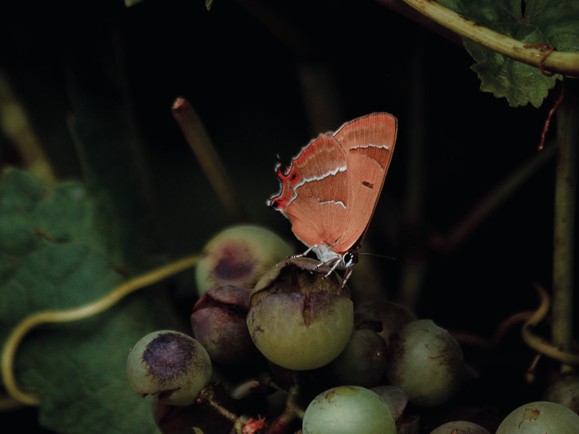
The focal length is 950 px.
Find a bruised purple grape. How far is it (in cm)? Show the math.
Location: (299, 316)
Edge pixels: (284, 261), (315, 368)
Apparent size = sqrt((315 - 284)^2 + (368 - 261)^2) = 111 px
Actual size ≈ 1.3 cm
Distance = focal length * actual size / apparent size = 950 * 1.3 / 111 = 11.1 cm
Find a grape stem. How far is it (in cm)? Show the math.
Location: (565, 220)
Edge pixels: (563, 368), (567, 83)
Apparent size = sqrt((567 - 563)^2 + (368 - 83)^2) = 285 px
Actual size ≈ 4.0 cm
Distance = focal length * actual size / apparent size = 950 * 4.0 / 285 = 13.3 cm
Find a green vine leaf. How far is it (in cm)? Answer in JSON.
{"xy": [60, 277], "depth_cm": 16.1}
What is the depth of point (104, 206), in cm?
16.5
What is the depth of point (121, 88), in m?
0.175
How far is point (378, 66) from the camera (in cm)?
18.1
